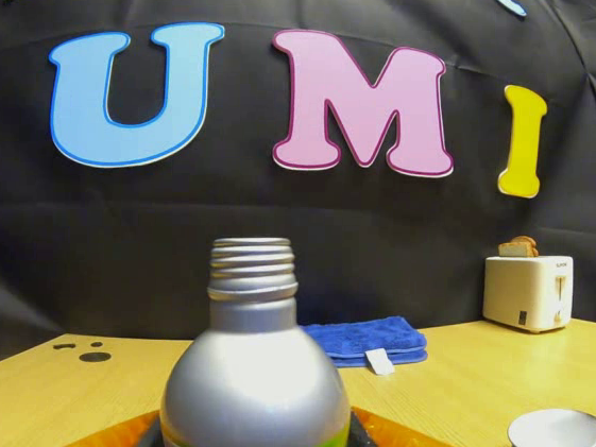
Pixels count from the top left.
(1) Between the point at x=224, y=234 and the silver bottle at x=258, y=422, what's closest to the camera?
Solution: the silver bottle at x=258, y=422
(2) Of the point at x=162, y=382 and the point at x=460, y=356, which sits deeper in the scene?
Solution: the point at x=460, y=356
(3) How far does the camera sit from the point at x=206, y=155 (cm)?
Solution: 50.9 cm
